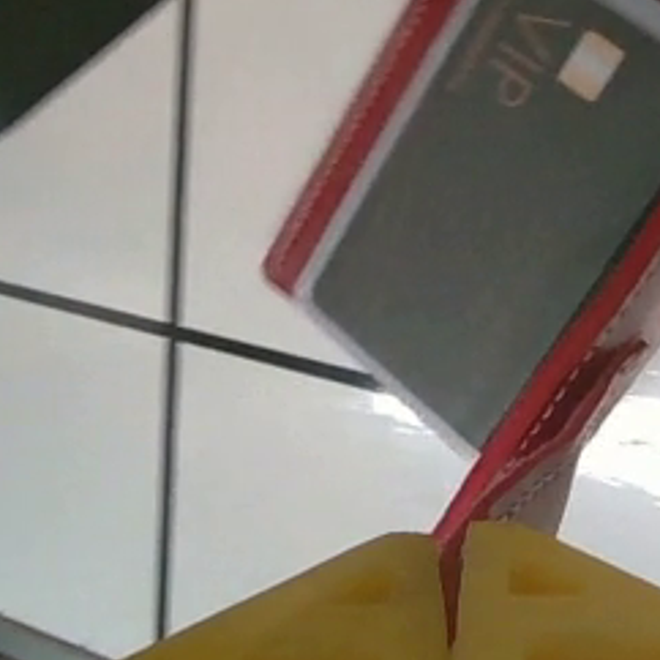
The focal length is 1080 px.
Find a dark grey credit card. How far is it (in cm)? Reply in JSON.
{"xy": [557, 115], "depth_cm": 20.3}
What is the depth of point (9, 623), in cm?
30.7
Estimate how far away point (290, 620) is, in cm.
7.4
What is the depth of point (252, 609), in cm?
7.6
